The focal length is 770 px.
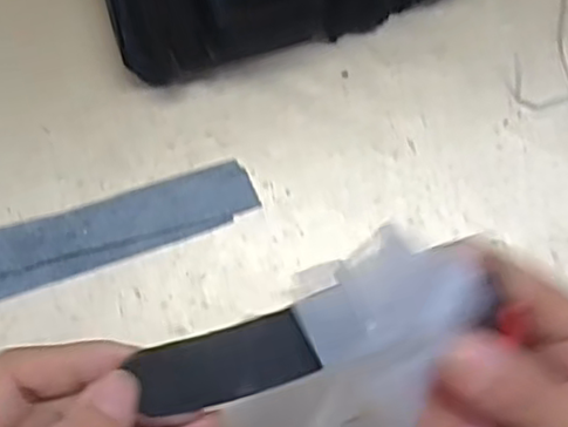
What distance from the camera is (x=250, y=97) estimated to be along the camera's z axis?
1.372 ft

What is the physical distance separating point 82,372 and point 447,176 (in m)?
0.25

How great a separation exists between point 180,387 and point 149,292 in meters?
0.15

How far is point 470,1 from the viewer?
449mm

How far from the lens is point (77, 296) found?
0.38m

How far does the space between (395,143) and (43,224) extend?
0.19 meters

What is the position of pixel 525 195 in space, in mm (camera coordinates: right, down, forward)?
(122, -10, 423)

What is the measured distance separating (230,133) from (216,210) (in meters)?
0.04

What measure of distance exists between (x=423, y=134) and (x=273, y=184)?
0.279ft

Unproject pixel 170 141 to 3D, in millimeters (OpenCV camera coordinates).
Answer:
(-61, -38, 407)

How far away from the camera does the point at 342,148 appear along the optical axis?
41.6 cm

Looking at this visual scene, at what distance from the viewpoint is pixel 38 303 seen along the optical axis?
14.72 inches

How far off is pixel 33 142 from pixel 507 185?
25.0cm

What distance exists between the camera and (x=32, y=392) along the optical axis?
0.759 feet

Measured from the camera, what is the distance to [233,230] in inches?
15.65

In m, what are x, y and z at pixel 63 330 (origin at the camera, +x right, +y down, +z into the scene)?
(-0.108, 0.058, 0.372)

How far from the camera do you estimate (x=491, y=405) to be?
0.25m

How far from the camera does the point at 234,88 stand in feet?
1.37
